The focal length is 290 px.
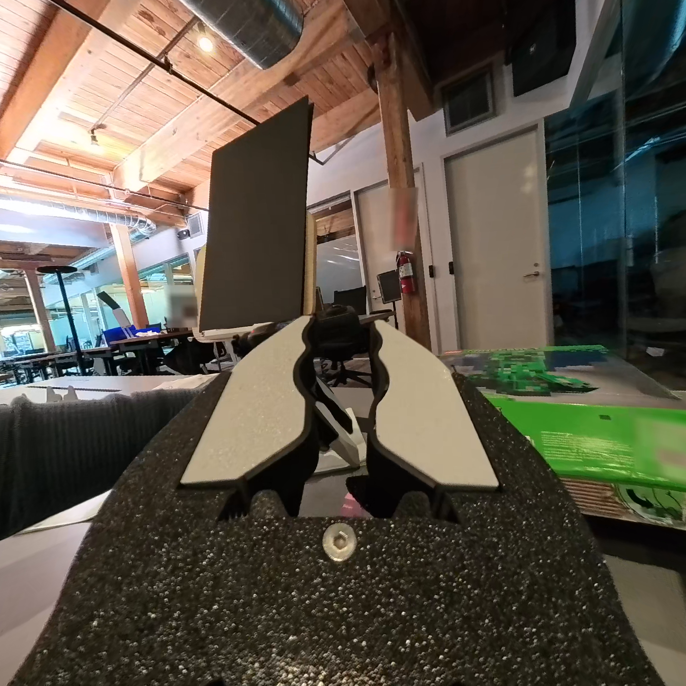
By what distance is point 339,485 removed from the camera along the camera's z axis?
0.983 feet

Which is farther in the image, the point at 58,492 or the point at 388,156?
the point at 388,156

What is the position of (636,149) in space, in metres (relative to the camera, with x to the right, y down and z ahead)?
(2.780, -1.829, 2.726)

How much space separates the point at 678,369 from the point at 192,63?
16.553 feet

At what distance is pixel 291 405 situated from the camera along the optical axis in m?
0.081

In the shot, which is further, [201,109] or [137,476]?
[201,109]

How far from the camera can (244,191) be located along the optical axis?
0.613m

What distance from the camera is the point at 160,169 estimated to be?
3.948 meters

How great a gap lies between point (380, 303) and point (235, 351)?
3962mm

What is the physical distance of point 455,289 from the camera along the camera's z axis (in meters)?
3.543

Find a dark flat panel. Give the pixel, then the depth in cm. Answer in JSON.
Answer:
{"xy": [256, 230], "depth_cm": 57.9}

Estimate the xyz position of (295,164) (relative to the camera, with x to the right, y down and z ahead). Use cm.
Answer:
(-9.0, -33.8, 54.4)

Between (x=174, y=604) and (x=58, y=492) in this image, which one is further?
(x=58, y=492)

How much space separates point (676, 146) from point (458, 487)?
4374 millimetres

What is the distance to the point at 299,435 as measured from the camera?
0.072 metres

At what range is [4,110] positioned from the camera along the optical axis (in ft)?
10.181

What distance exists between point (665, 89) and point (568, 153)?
0.798m

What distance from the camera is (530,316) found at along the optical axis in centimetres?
330.4
